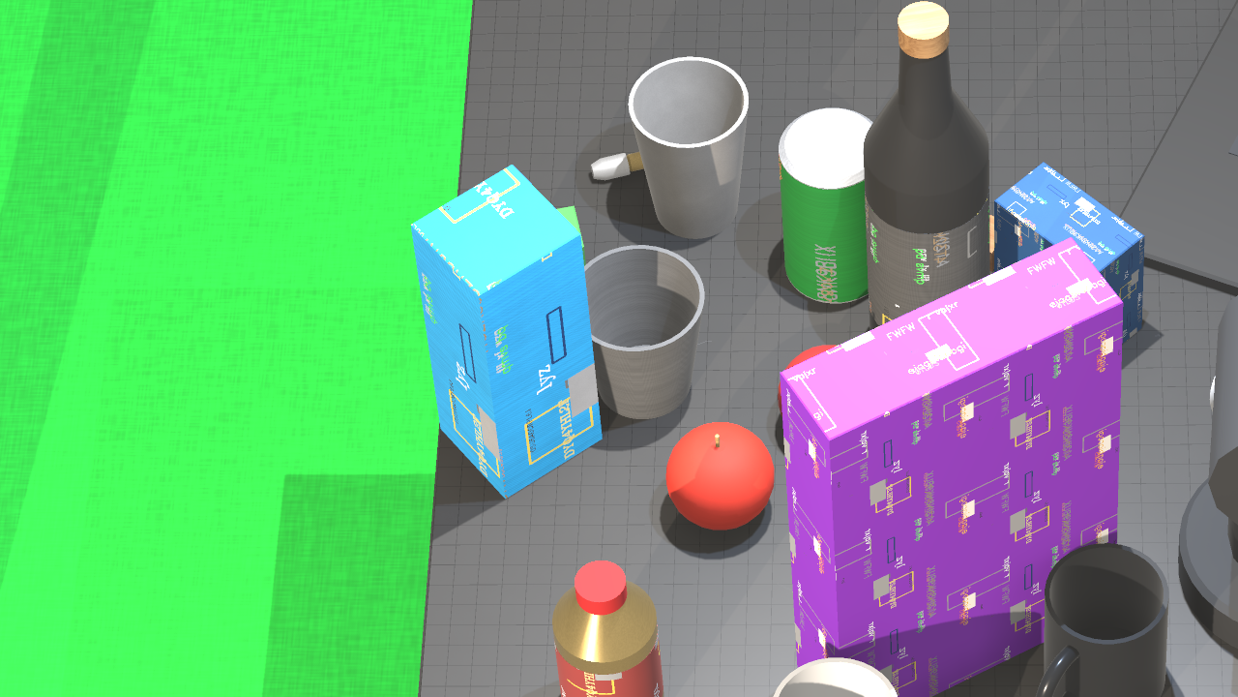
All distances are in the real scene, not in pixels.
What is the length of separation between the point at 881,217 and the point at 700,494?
201 millimetres

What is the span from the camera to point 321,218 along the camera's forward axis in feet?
14.185

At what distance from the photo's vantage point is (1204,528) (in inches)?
120.65

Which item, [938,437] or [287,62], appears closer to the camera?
[938,437]

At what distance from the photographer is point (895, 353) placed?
2.829m

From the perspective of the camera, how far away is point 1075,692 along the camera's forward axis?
300.5cm

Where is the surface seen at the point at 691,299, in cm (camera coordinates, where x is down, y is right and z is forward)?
(-3.0, 4.5, 316.2)

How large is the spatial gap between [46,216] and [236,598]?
0.448 metres

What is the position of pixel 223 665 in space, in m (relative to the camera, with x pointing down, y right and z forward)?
(0.253, -0.315, 4.042)

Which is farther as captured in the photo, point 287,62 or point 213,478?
point 287,62

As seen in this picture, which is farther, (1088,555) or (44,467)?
(44,467)

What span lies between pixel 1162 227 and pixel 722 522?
36.6cm

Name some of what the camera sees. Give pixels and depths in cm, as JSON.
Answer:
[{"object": "can", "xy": [825, 204], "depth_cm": 315.3}, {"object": "box", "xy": [953, 470], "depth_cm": 287.9}]

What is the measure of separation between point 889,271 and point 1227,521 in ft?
0.844

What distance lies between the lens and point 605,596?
2.948 m

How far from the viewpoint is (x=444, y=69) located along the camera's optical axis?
4420 mm

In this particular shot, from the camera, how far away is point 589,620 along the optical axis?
9.715ft

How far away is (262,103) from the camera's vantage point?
14.464ft
